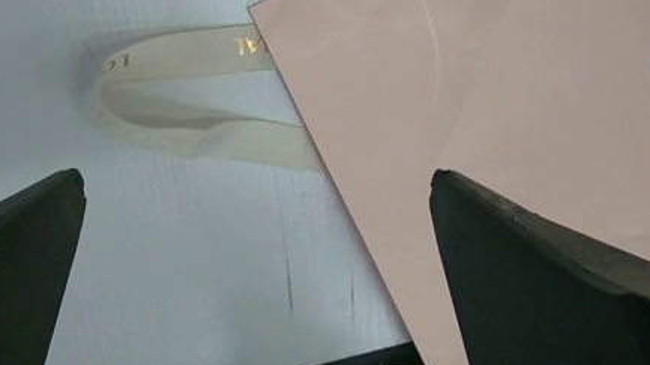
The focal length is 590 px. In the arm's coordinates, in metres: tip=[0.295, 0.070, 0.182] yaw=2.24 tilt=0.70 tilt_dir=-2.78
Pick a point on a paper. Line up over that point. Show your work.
Paper: at (533, 39)
Where the gripper would land: (178, 79)
Offset right in the picture ≈ 0.210 m
Offset up in the picture ≈ 0.016 m
Picture right, in the arm's axes = (cos(yaw), sin(yaw)) = (cos(2.24), sin(2.24)) = (-0.620, 0.784)
Picture up, in the arm's axes = (-sin(yaw), cos(yaw)) = (-0.784, -0.620)
Move = offset right × picture right + offset up × picture up = 0.210 × (-0.620, 0.784) + 0.016 × (-0.784, -0.620) = (-0.143, 0.155) m
Target = tip + move = (0.295, 0.070) + (-0.143, 0.155) = (0.152, 0.225) m
Length of the move = √((-0.143)² + 0.155²) = 0.211 m
Lined up before moving (within 0.02 m)? 0.211 ≥ 0.02, so no
